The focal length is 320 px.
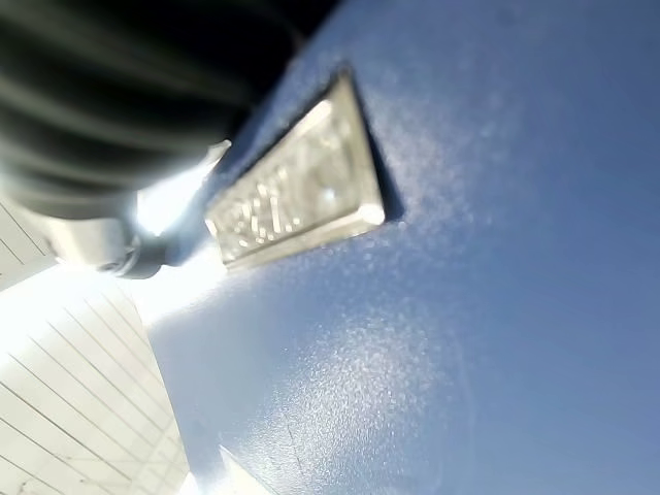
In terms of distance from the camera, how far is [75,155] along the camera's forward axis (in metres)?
0.085

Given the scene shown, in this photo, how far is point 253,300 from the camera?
11.0 cm

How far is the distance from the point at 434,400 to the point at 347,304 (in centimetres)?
2.6

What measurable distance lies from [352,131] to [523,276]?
38 millimetres

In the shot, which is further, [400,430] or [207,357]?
[207,357]

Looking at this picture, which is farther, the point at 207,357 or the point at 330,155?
the point at 207,357

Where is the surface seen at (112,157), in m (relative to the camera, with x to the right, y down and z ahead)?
(-0.054, -0.029, 0.087)

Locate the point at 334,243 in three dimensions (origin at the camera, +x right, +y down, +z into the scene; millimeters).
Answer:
(4, -5, 72)

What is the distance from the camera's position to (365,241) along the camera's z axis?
65 mm

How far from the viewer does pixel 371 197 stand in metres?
0.061

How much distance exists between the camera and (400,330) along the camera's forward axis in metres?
0.064

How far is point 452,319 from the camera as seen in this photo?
55 mm

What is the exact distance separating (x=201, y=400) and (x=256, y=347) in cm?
8.5

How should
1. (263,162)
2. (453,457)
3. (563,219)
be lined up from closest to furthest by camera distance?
1. (563,219)
2. (453,457)
3. (263,162)

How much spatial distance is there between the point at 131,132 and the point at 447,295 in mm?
81

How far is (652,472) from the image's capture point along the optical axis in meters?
0.041

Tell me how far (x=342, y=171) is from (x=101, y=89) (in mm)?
54

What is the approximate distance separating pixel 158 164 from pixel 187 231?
0.153 feet

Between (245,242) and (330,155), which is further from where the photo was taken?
(245,242)

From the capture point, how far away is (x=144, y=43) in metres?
0.059

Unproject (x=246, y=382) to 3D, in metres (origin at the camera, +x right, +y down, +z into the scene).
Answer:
(-0.028, 0.048, 0.133)

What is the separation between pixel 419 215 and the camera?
5.5 centimetres

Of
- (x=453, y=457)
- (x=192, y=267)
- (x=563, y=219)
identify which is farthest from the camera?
(x=192, y=267)
